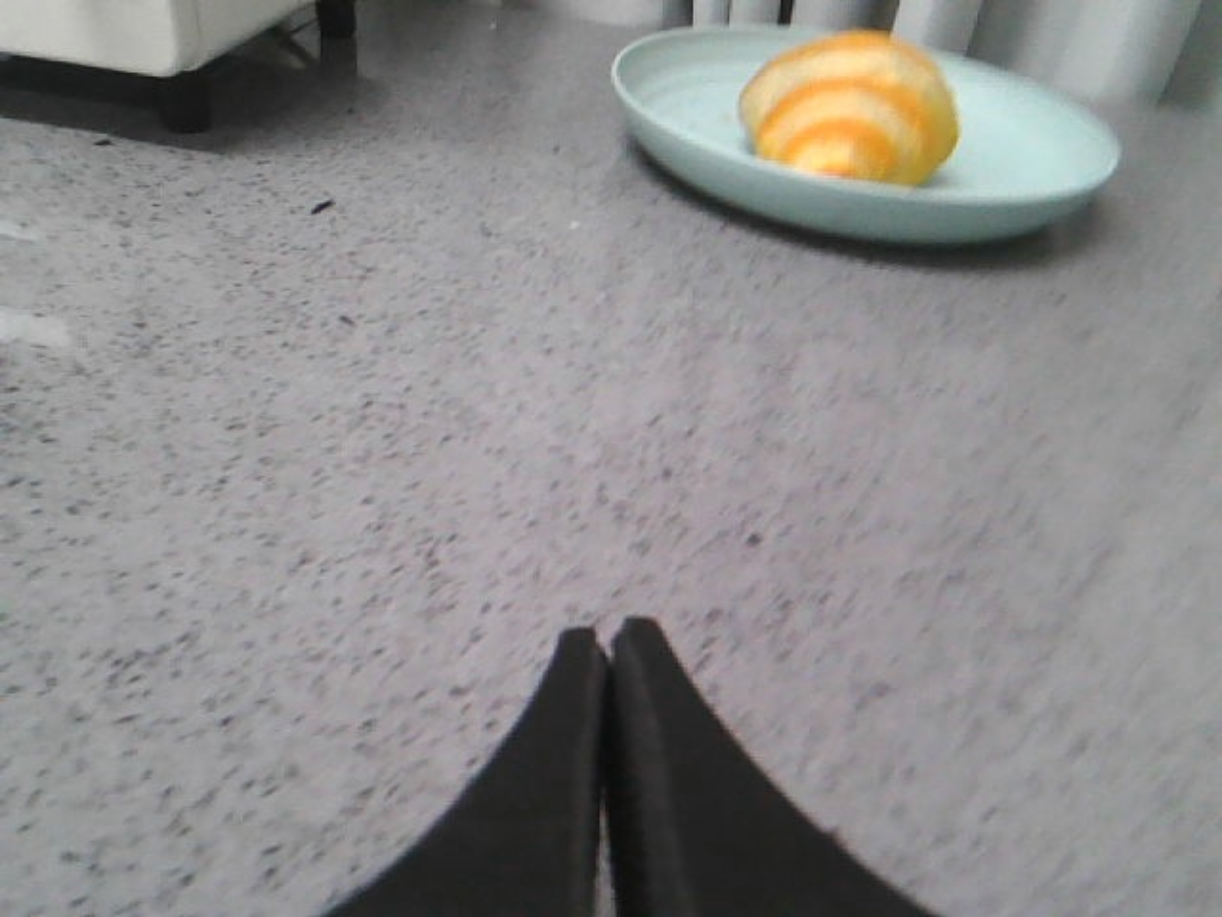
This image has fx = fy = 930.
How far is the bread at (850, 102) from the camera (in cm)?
35.4
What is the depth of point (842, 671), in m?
0.18
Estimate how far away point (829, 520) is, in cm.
21.5
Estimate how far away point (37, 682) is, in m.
0.16
